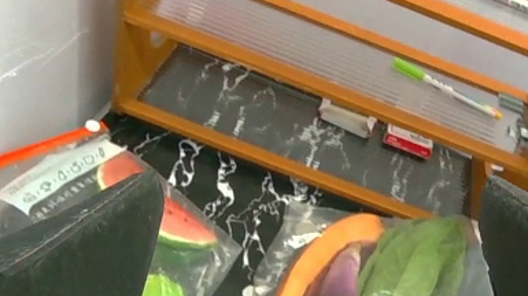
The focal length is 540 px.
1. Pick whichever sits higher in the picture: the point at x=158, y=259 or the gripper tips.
The gripper tips are higher in the picture.
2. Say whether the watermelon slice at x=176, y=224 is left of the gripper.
yes
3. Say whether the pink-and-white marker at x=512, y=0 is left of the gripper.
no
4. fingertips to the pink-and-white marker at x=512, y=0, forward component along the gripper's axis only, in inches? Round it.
Roughly 14in ahead of the tips.
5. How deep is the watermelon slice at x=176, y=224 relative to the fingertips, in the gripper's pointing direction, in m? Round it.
Around 0.17m to go.
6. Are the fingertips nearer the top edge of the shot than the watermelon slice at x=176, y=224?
Yes.
